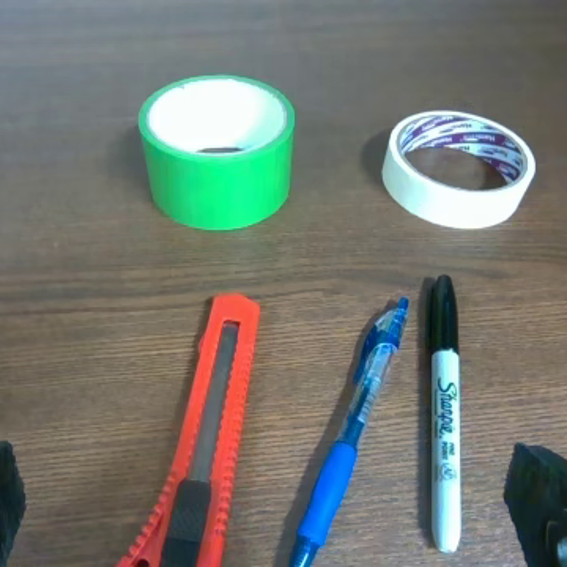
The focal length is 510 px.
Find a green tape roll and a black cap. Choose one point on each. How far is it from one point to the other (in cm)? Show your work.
Green tape roll: pixel (218, 117), depth ≈ 33.6 cm
Black cap: pixel (441, 339), depth ≈ 24.6 cm
Difference in the image plane ≈ 17.9 cm
Depth difference = 33.6 − 24.6 = 9.0 cm
Total distance = √(difference in the image plane² + depth difference²) = √(17.9² + 9.0²) = 20.0 cm
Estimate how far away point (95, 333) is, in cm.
25.5
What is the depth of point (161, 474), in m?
0.211
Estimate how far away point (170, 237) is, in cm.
30.0
